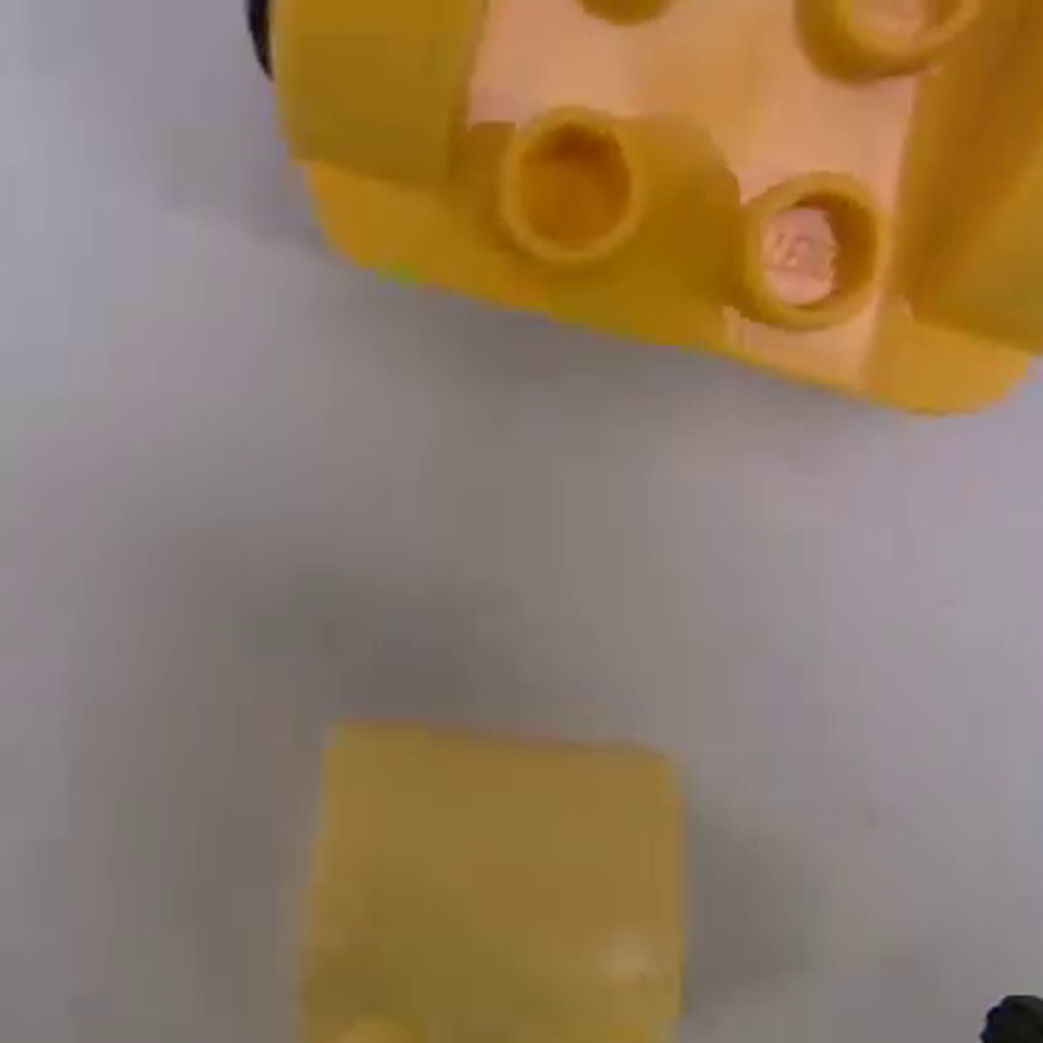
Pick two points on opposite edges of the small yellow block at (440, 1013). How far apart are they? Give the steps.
True size ~ 2.9 cm
Opposite edges: (301, 1001), (670, 1035)
Apparent size = sqrt((670 - 301)**2 + (1035 - 1001)**2) = 371 px
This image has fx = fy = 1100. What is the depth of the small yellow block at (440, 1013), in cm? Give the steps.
Distance = focal length * true size / apparent size = 1100 * 2.9 / 371 = 8.6 cm
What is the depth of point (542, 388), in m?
0.10
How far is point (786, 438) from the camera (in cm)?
9.6
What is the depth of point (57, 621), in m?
0.10
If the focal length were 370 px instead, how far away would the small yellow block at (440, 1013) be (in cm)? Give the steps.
Distance = focal length * true size / apparent size = 370 * 2.9 / 371 = 2.9 cm
